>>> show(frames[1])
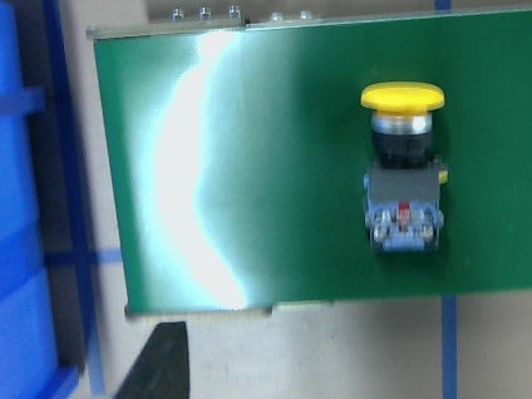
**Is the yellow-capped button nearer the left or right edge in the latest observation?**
Right

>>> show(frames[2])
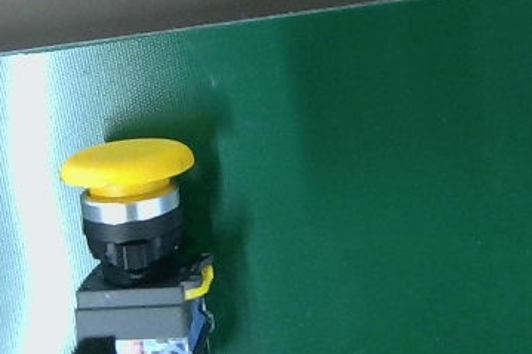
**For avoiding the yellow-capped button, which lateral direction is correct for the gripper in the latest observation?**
Right

